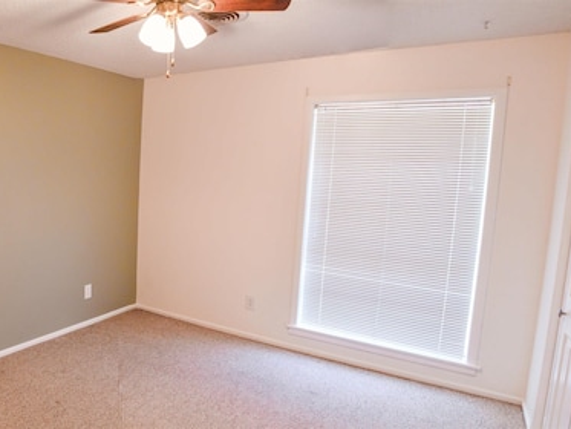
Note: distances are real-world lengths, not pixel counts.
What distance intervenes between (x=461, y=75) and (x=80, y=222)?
10.3 ft

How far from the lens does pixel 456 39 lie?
2505mm

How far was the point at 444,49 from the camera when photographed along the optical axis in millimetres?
2625

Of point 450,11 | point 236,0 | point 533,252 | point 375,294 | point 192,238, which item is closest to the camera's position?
point 236,0

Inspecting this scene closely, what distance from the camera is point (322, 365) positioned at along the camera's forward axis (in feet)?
9.91

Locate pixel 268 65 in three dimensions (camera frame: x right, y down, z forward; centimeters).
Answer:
(-14, -120, 315)

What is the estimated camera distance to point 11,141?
274cm

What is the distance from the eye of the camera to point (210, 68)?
3304 millimetres

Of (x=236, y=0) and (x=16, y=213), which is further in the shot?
(x=16, y=213)

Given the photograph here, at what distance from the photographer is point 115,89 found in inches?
136

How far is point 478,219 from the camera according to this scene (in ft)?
8.71

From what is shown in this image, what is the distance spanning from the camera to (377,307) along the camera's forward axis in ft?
9.76

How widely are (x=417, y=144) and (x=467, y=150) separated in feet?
1.03

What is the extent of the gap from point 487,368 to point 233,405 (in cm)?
169

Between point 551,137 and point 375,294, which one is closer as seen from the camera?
point 551,137

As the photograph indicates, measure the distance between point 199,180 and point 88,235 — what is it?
1101 mm

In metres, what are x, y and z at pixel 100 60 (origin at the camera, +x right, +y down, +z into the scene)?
(-1.48, -1.22, 3.04)

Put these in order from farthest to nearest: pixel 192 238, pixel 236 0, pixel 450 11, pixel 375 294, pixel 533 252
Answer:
pixel 192 238 → pixel 375 294 → pixel 533 252 → pixel 450 11 → pixel 236 0

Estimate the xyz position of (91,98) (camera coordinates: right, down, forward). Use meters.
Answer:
(-1.66, -0.98, 3.25)

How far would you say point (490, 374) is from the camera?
8.79 ft

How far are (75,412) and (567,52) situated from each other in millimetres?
3537

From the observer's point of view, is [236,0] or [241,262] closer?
[236,0]

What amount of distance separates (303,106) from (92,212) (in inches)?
81.1
